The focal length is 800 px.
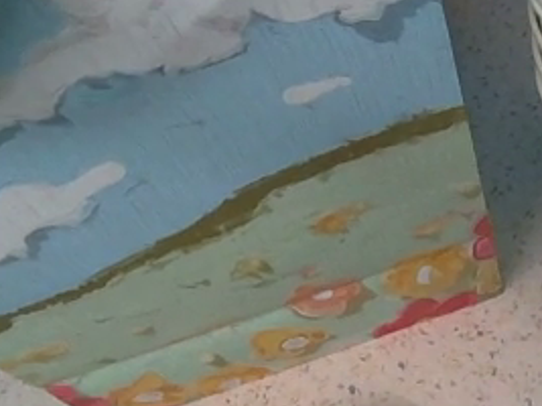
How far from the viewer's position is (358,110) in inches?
10.14

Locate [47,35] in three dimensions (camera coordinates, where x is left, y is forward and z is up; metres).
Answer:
(0.055, 0.219, 0.042)

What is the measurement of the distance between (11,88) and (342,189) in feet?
0.372

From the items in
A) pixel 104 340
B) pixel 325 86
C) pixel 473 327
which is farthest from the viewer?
pixel 473 327

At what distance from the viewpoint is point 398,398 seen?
0.366 m

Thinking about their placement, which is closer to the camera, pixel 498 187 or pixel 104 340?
pixel 104 340

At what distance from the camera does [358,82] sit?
0.812ft

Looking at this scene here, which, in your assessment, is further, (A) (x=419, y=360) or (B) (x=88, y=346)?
(A) (x=419, y=360)

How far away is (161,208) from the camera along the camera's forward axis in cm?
28.3

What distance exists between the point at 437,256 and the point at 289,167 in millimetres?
94

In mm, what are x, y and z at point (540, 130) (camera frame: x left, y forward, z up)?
(-145, 417, 40)

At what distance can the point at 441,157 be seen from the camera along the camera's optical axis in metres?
0.282

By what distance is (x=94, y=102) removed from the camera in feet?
0.787

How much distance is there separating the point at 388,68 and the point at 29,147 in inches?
4.25

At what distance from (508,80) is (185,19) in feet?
0.885

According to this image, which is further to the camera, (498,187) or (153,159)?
(498,187)

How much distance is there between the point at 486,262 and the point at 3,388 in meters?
0.267

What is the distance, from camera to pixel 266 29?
0.227 metres

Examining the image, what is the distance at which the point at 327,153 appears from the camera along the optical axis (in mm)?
273

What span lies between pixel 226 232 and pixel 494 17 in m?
0.256

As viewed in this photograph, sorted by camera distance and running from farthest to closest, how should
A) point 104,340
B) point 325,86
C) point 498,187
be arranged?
point 498,187, point 104,340, point 325,86

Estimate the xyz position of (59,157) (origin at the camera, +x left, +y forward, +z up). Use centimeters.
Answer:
(6.2, 25.6, 1.3)

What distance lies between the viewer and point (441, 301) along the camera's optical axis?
1.205 ft
